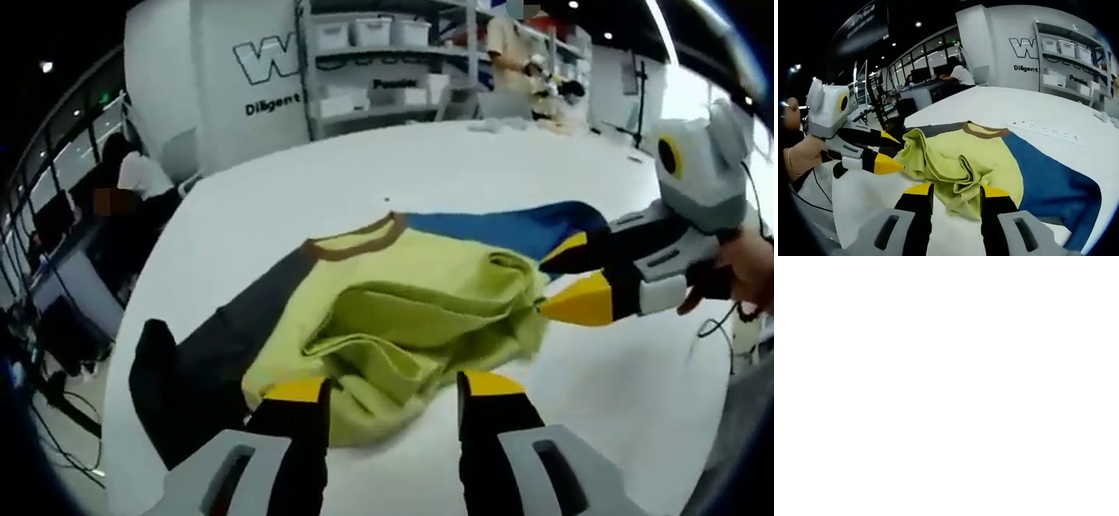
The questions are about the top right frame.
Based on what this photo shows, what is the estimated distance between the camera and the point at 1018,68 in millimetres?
1782

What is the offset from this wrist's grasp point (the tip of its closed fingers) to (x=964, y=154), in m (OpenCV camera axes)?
(0.009, -0.010, 0.117)

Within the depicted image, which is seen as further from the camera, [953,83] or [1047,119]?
[953,83]

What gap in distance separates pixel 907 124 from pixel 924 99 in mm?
1731

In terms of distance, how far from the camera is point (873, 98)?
1.762 ft

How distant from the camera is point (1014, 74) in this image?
1.895 m

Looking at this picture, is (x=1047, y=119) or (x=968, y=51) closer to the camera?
(x=1047, y=119)

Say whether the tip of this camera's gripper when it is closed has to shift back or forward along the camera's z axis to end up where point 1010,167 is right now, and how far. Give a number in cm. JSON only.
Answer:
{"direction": "forward", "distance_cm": 6.0}

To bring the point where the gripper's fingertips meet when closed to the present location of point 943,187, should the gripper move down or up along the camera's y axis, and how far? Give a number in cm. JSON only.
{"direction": "down", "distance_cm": 3.6}

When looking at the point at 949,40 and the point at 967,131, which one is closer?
the point at 967,131

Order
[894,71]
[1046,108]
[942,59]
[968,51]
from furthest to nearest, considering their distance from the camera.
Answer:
1. [894,71]
2. [942,59]
3. [968,51]
4. [1046,108]

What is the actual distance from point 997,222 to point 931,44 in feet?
14.335

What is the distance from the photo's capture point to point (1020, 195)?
0.444 ft

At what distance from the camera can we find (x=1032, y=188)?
0.456 feet

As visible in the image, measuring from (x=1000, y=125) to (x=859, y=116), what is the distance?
1.958 feet

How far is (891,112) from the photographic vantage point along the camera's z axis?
3410 mm

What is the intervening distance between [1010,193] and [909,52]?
537.1 centimetres

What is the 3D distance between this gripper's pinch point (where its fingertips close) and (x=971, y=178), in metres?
0.013

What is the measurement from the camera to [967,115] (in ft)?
1.430

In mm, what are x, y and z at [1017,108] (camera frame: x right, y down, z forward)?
(271, -111, 426)

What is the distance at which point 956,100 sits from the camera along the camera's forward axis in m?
0.652

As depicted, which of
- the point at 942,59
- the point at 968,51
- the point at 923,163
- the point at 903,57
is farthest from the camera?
the point at 903,57

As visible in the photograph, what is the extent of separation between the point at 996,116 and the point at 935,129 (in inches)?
8.77

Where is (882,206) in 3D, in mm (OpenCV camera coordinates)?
(-141, 143, 152)

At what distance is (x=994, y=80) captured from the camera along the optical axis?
2131mm

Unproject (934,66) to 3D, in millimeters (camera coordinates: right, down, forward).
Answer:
(-721, -2365, 3412)

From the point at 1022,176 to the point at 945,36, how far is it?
3.954 metres
